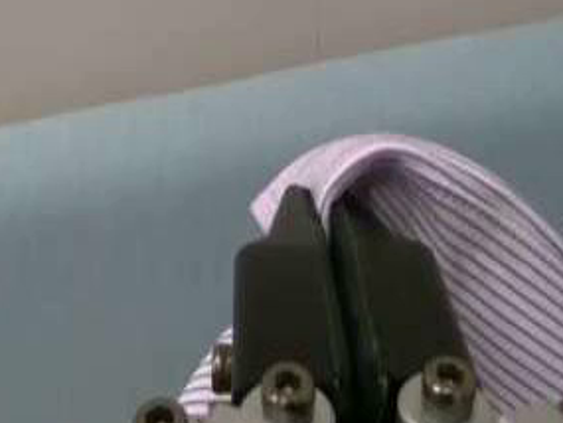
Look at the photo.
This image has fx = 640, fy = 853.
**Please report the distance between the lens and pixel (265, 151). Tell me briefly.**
Roughly 54.5 centimeters.

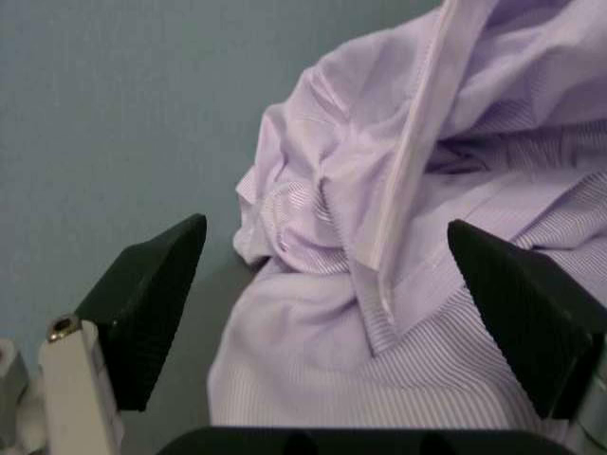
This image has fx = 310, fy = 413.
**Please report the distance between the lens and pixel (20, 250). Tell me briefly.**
Roughly 27.6 centimeters.

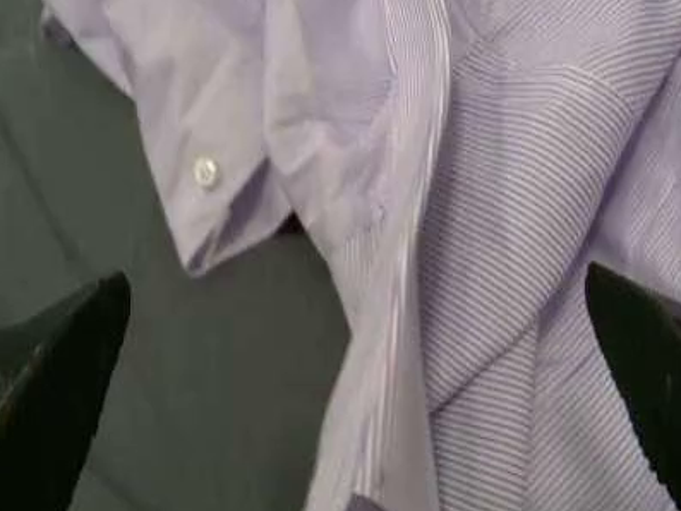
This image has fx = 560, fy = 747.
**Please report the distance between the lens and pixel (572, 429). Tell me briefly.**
Roughly 19.6 centimeters.

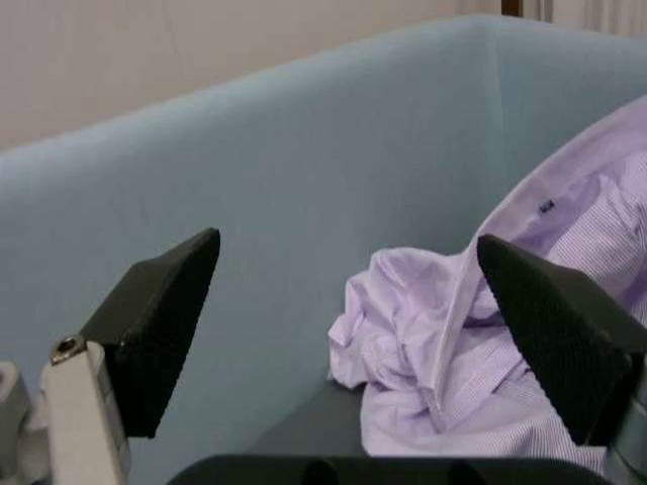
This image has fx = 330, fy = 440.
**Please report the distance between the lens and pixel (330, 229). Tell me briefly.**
Roughly 53.7 centimeters.

